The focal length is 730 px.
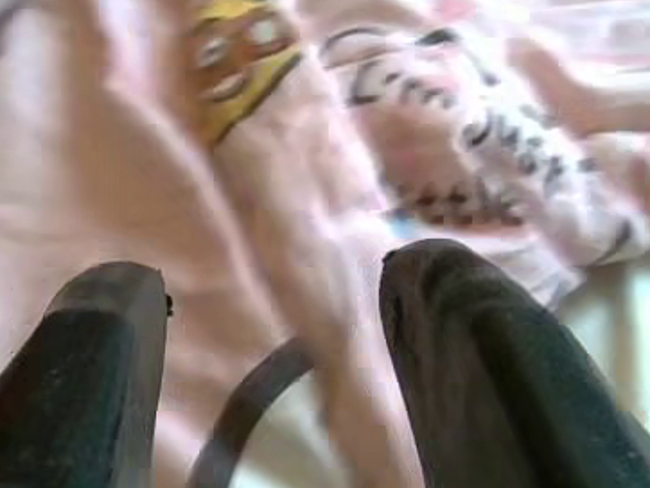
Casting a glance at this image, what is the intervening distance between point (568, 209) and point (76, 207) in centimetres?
16.7

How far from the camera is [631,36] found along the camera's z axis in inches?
12.81

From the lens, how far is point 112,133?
24.9 centimetres

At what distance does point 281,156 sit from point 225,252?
3.4 cm

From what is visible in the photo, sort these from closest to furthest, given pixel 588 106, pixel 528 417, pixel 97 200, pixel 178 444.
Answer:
pixel 528 417 → pixel 178 444 → pixel 97 200 → pixel 588 106

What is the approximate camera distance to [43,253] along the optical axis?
23.2cm

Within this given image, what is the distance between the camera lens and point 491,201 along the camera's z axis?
0.236 meters

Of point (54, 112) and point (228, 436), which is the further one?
point (54, 112)

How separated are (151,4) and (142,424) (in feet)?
0.811

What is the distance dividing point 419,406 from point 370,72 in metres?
0.172

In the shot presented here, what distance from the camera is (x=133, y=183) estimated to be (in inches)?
9.33

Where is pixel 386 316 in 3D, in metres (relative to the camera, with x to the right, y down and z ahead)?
(0.009, 0.011, 0.110)

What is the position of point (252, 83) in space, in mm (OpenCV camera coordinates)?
(-25, -53, 242)

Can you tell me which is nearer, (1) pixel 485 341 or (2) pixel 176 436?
(1) pixel 485 341

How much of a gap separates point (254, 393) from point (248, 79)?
0.107 m

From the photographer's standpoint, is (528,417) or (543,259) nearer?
(528,417)

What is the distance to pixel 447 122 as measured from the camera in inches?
9.36

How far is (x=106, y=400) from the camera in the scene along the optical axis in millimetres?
61

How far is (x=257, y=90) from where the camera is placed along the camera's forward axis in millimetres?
239

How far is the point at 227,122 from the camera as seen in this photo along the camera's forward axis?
237mm

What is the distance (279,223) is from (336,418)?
5.9 cm

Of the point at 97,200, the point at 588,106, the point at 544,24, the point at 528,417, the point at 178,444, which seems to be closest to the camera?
the point at 528,417

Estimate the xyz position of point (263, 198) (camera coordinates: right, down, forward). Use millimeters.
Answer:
(-19, -14, 218)
